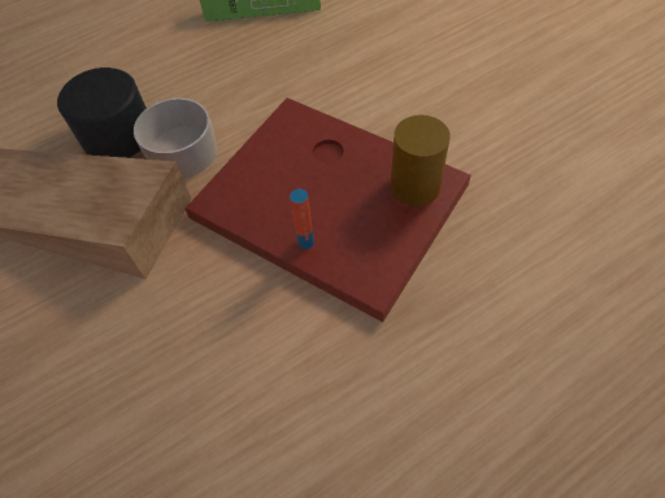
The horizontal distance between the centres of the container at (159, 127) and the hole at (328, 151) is 7.9 cm.
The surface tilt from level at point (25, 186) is 13 deg.
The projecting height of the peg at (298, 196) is 3.5 cm.
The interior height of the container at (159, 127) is 1.9 cm.
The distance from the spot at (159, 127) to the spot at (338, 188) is 10.7 cm.
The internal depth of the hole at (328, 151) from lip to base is 0.3 cm.
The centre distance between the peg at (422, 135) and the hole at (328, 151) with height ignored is 4.9 cm.
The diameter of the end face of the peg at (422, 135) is 2.4 cm.
